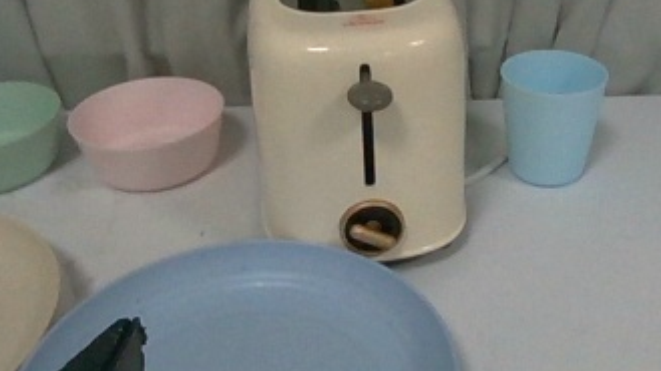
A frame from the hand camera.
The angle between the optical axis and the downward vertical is 57 deg.
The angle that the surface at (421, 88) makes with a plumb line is 8 deg.
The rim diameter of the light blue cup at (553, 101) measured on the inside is 0.066 m.
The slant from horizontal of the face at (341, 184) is 85 deg.
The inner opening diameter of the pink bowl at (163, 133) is 0.100 m.
